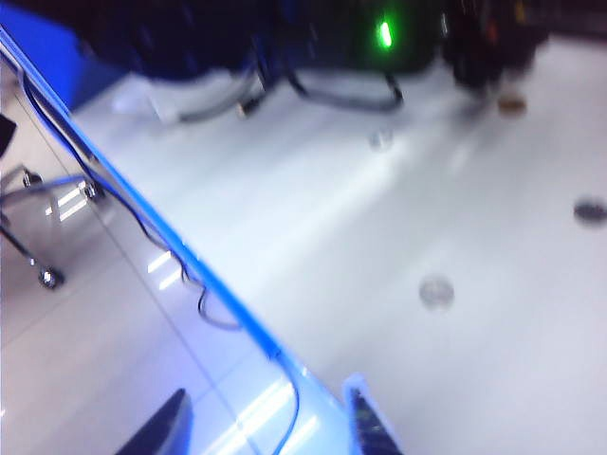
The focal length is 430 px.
Which has the larger distance to the camera, the surface at [174, 104] or the surface at [228, 68]?
Answer:
The surface at [174, 104]
Camera distance of the surface at [36, 29]?
Answer:
42.6 cm
I need to know which of the surface at [520, 129] and the surface at [454, 378] is farther from the camera.
Answer:
The surface at [520, 129]
How far away from the viewer does the surface at [172, 295] sit?
Answer:
136.0 cm
Looking at this photo, what's the depth of the surface at [441, 326]?
Answer:
23.6 cm
